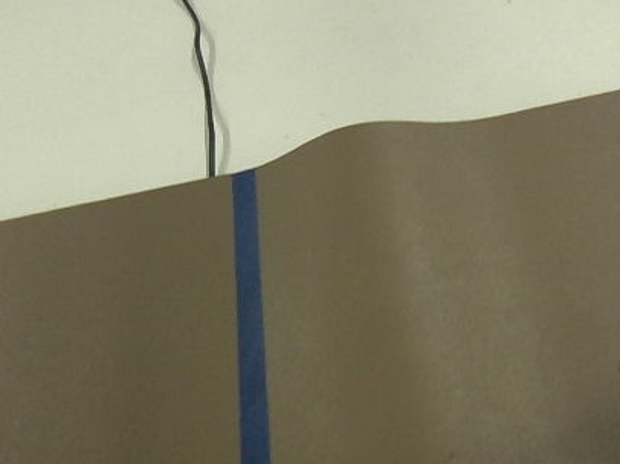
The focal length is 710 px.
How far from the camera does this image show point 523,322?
0.230 m

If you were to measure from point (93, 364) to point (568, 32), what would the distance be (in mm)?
365

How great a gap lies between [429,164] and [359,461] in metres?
0.121

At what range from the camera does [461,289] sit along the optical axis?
0.797 ft

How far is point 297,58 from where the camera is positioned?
0.501 metres

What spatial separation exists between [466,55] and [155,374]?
0.315 meters

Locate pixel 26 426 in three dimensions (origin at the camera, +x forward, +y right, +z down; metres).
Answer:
(0.249, -0.097, 0.067)

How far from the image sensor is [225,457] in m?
0.226

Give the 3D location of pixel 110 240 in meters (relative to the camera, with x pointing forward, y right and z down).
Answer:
(0.292, -0.079, 0.004)

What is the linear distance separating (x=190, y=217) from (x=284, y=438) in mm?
104

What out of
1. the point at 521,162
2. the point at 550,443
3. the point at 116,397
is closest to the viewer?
the point at 550,443

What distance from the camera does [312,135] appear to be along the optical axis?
1.488 feet

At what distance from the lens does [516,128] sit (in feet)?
0.921

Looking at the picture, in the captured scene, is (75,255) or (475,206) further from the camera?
(75,255)

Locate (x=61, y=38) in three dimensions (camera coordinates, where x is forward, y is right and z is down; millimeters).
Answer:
(568, -186, -145)

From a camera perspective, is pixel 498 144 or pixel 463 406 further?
pixel 498 144

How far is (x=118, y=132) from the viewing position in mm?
493

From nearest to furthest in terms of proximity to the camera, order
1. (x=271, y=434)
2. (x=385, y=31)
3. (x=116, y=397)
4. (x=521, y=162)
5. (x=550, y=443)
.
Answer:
(x=550, y=443), (x=271, y=434), (x=116, y=397), (x=521, y=162), (x=385, y=31)

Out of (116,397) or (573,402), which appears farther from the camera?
(116,397)

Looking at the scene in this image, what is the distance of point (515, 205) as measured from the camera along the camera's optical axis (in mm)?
259

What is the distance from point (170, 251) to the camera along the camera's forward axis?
0.924 ft

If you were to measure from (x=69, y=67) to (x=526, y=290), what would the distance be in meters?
0.420

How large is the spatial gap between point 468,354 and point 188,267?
11.1 centimetres
